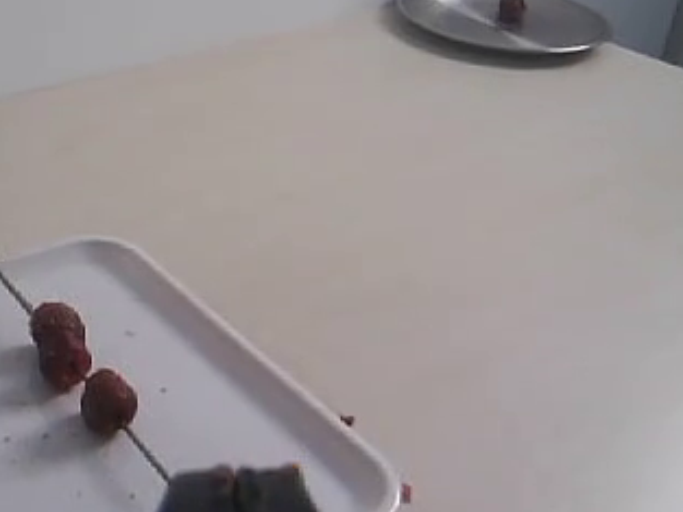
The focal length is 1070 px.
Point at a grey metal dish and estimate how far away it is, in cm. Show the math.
Location: (457, 11)
Edge pixels: (395, 2), (609, 33)
Span in the image = sqrt((609 - 395)^2 + (33 - 2)^2) = 216 px
True span: about 19.8 cm
Depth = focal length * true span / span in the image = 1070 * 19.8 / 216 = 98.1 cm
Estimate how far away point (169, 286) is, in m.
0.584
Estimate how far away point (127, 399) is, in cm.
47.9
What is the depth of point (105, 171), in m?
0.715
